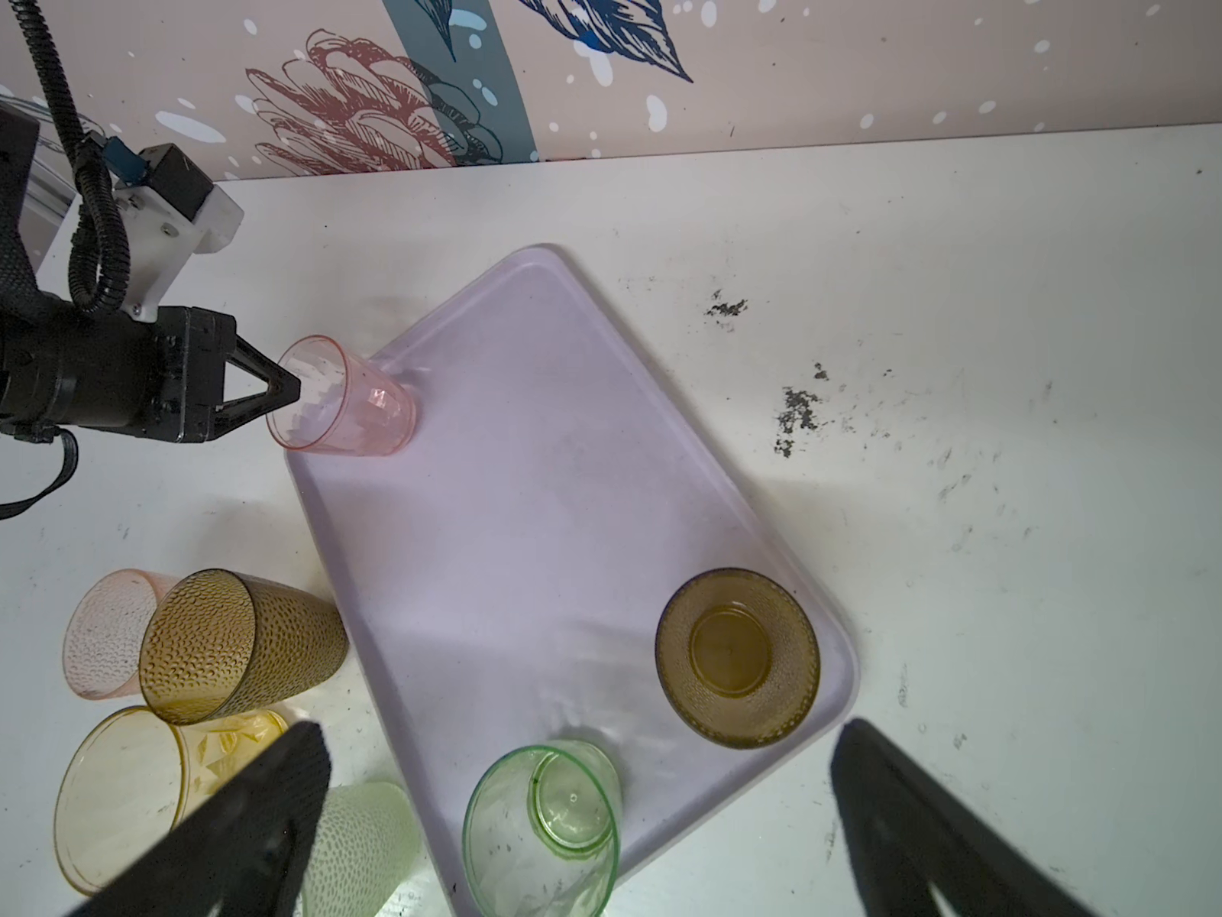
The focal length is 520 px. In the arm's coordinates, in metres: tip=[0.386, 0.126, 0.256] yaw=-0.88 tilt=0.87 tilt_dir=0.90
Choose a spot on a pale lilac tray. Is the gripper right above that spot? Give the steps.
Pale lilac tray: pixel (509, 545)
Going straight down, the gripper lands at: (661, 696)
Offset right in the picture: about -0.108 m
Offset up in the picture: about 0.086 m
Picture right, in the arm's axes = (cos(yaw), sin(yaw)) = (cos(-0.88), sin(-0.88)) = (0.637, -0.771)
Picture up, in the arm's axes = (-sin(yaw), cos(yaw)) = (0.771, 0.637)
Move = offset right * picture right + offset up * picture up = -0.108 * (0.637, -0.771) + 0.086 * (0.771, 0.637) = (-0.002, 0.138) m
Target = tip + move = (0.386, 0.126) + (-0.002, 0.138) = (0.384, 0.264) m
Distance to move = sqrt((-0.002)^2 + 0.138^2) = 0.138 m
Lined up (within 0.02 m)? 0.138 >= 0.02, so no
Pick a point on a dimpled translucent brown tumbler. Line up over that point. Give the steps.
Dimpled translucent brown tumbler: pixel (219, 673)
Going straight down, the gripper lands at: (661, 696)
Offset right in the picture: about -0.282 m
Offset up in the picture: about 0.011 m
Picture right, in the arm's axes = (cos(yaw), sin(yaw)) = (cos(-0.88), sin(-0.88)) = (0.637, -0.771)
Picture up, in the arm's axes = (-sin(yaw), cos(yaw)) = (0.771, 0.637)
Move = offset right * picture right + offset up * picture up = -0.282 * (0.637, -0.771) + 0.011 * (0.771, 0.637) = (-0.171, 0.224) m
Target = tip + move = (0.386, 0.126) + (-0.171, 0.224) = (0.215, 0.350) m
Distance to move = sqrt((-0.171)^2 + 0.224^2) = 0.282 m
Lined up to begin with (within 0.02 m)? 0.282 >= 0.02, so no
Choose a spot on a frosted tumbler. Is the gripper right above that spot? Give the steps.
Frosted tumbler: pixel (351, 415)
Going straight down, the gripper lands at: (661, 696)
Offset right in the picture: about -0.196 m
Offset up in the picture: about 0.161 m
Picture right, in the arm's axes = (cos(yaw), sin(yaw)) = (cos(-0.88), sin(-0.88)) = (0.637, -0.771)
Picture up, in the arm's axes = (-sin(yaw), cos(yaw)) = (0.771, 0.637)
Move = offset right * picture right + offset up * picture up = -0.196 * (0.637, -0.771) + 0.161 * (0.771, 0.637) = (-0.001, 0.254) m
Target = tip + move = (0.386, 0.126) + (-0.001, 0.254) = (0.385, 0.380) m
Distance to move = sqrt((-0.001)^2 + 0.254^2) = 0.254 m
Lined up (within 0.02 m)? 0.254 >= 0.02, so no
